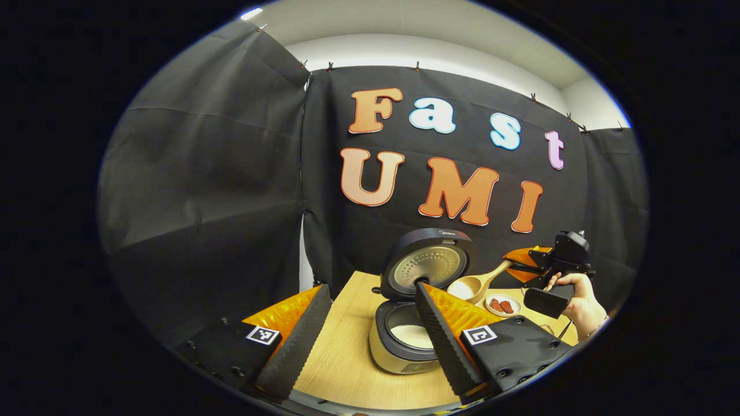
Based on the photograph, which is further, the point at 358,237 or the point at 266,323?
the point at 358,237

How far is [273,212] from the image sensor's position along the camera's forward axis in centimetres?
78.7

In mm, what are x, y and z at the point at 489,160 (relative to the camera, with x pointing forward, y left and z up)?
(744, -602, 289)

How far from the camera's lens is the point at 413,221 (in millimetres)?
888

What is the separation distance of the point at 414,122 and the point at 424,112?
89 millimetres

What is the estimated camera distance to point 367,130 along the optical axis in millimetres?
866

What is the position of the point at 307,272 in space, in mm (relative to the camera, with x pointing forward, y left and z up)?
(1107, 402, -453)

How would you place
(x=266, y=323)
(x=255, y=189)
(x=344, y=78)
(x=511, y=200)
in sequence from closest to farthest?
1. (x=266, y=323)
2. (x=255, y=189)
3. (x=511, y=200)
4. (x=344, y=78)

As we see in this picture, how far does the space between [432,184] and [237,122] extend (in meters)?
0.901

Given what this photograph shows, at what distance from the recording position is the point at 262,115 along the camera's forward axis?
2.010 ft

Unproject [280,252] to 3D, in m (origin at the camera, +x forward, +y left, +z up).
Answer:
(0.866, 0.461, -0.240)

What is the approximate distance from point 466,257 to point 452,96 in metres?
0.913

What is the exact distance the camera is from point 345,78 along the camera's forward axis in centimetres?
83.7

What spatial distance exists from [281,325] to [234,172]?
2.266ft

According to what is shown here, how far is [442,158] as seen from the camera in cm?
80.1

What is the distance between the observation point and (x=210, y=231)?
0.449 meters

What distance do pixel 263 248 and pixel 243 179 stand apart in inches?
14.14

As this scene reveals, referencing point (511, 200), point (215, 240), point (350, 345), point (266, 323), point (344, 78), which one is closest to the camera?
point (266, 323)

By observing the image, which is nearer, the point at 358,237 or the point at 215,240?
the point at 215,240

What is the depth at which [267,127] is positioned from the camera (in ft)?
2.194

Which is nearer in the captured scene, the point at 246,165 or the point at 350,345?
the point at 350,345

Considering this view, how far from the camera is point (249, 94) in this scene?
1.604 feet

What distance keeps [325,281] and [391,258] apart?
3.041 feet
